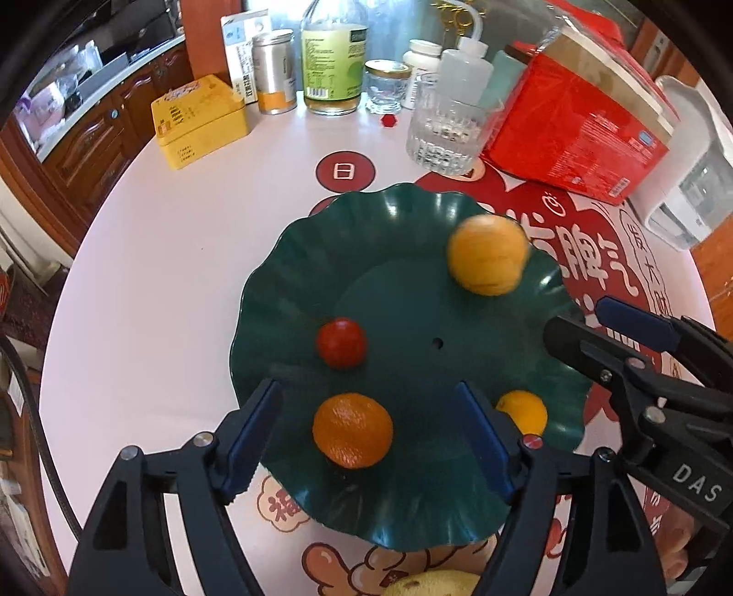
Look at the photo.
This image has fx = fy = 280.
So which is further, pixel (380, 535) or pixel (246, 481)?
pixel (380, 535)
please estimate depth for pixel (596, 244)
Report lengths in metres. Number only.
0.245
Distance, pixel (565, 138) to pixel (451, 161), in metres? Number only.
0.134
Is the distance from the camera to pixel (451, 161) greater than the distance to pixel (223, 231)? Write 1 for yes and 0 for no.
1
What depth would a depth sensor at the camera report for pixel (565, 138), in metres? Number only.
0.194
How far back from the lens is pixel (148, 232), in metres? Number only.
0.200
